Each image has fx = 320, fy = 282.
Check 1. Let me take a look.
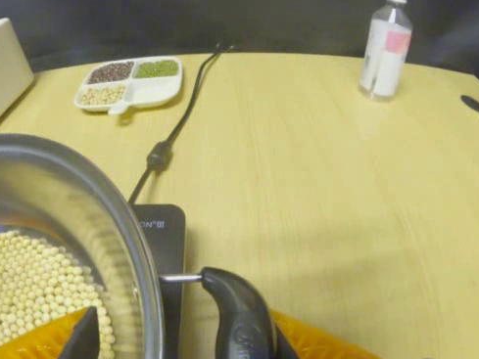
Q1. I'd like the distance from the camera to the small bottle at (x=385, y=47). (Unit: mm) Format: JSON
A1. {"estimate_mm": 367}

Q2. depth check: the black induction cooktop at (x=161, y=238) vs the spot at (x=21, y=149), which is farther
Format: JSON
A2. {"estimate": "black induction cooktop at (x=161, y=238)"}

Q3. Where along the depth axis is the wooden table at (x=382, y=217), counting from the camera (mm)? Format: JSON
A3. {"estimate_mm": 285}

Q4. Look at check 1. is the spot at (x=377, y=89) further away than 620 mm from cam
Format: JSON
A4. {"estimate": false}

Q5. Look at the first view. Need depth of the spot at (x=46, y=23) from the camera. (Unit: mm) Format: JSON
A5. {"estimate_mm": 442}

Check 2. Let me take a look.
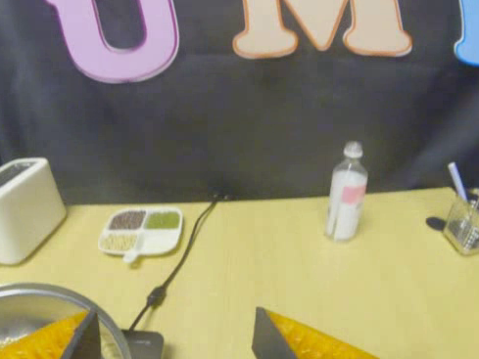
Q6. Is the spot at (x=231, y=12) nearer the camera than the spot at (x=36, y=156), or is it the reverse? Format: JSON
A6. {"estimate": "spot at (x=231, y=12)"}

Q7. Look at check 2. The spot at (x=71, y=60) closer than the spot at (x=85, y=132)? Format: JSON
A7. {"estimate": true}

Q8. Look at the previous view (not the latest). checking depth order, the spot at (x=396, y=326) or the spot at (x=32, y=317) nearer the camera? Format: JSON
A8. {"estimate": "spot at (x=32, y=317)"}

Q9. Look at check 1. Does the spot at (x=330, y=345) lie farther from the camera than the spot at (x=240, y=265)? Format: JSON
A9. {"estimate": false}

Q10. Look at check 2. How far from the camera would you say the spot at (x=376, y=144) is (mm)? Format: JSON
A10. {"estimate_mm": 643}

